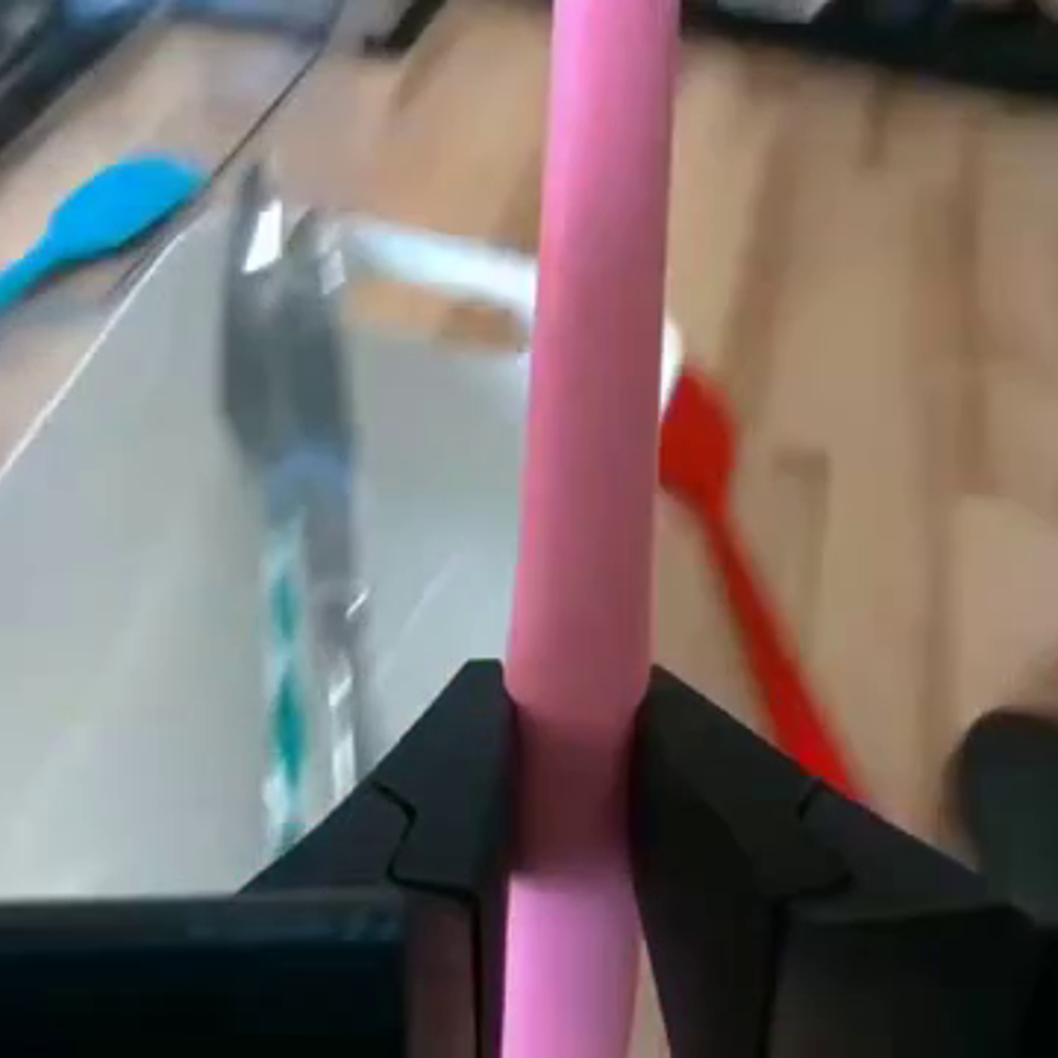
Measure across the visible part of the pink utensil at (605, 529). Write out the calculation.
Actual span ≈ 1.3 cm
Edge pixels: (520, 526), (653, 531)
Span in the image = sqrt((653 - 520)^2 + (531 - 526)^2) = 133 px
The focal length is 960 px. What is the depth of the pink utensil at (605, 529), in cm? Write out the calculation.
Depth = focal length * actual span / span in the image = 960 * 1.3 / 133 = 9.4 cm
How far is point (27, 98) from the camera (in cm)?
41.8
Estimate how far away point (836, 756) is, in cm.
26.4
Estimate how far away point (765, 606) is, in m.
0.293
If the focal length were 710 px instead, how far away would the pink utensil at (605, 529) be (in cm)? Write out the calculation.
Depth = focal length * actual span / span in the image = 710 * 1.3 / 133 = 6.9 cm
